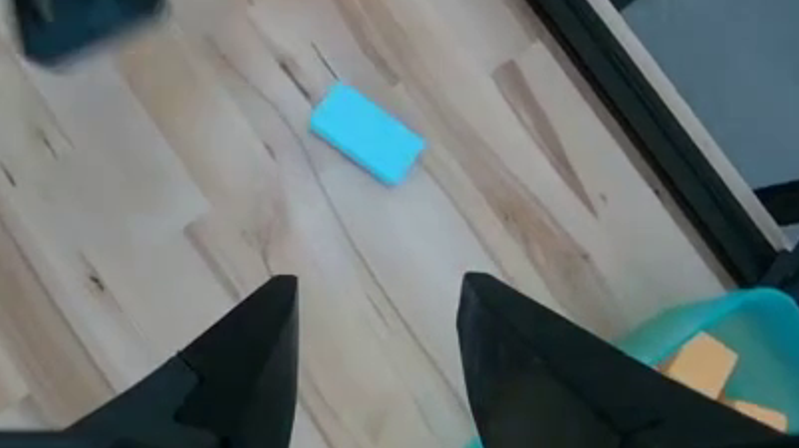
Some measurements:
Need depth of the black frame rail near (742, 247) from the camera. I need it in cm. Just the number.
37.2
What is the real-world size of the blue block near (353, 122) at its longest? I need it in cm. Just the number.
6.2
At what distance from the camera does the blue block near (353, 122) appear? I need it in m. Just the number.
0.361
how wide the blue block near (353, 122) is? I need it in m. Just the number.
0.034
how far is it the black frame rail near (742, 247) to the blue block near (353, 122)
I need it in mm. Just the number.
237
